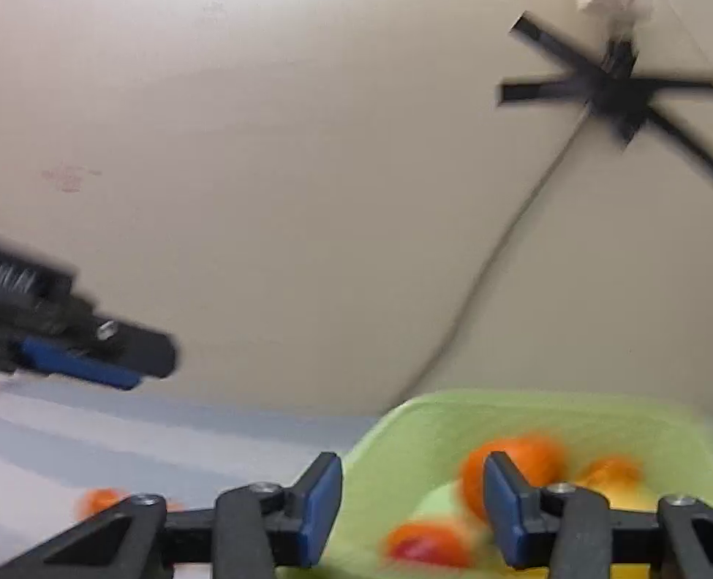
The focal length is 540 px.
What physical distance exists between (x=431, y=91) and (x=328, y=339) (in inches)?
8.66

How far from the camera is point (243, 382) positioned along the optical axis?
19.45 inches

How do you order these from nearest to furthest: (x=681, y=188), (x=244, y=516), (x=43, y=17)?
1. (x=244, y=516)
2. (x=681, y=188)
3. (x=43, y=17)

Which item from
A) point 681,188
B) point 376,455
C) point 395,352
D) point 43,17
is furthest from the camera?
point 43,17

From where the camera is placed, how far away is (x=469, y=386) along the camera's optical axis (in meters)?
0.432

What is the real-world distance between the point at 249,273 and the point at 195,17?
243mm

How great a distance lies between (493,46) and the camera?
37.7 centimetres

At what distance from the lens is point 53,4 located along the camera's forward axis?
19.17 inches

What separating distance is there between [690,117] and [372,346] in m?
0.317

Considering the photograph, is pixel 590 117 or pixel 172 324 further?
pixel 172 324

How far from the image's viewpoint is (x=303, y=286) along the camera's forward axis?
458mm

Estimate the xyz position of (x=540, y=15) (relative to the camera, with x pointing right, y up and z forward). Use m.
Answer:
(0.134, 0.212, 0.361)

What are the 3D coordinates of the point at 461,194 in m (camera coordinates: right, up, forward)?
(0.079, 0.073, 0.406)

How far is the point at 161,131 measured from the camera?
473mm

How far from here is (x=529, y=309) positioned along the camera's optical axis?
407 millimetres

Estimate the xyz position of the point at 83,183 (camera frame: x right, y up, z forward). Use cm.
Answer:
(-28.5, 11.4, 51.0)

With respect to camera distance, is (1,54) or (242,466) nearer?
(242,466)

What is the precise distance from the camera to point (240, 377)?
0.493 m

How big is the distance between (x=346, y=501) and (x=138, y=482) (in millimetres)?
177

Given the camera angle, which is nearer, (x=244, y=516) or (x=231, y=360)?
(x=244, y=516)

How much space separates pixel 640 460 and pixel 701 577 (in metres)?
0.257

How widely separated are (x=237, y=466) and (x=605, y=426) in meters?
0.243

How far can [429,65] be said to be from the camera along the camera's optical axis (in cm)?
39.4
